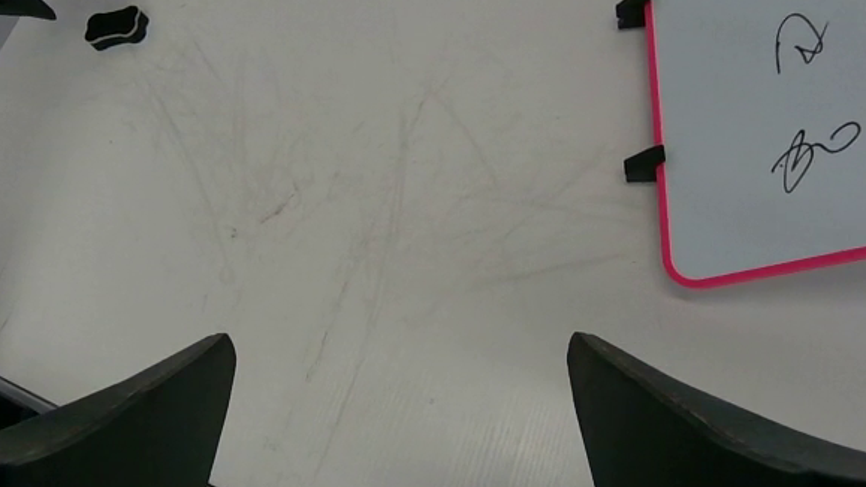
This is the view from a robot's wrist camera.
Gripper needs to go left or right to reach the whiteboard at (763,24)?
Right
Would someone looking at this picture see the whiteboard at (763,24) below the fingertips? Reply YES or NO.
NO
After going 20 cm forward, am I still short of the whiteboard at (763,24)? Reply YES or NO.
YES
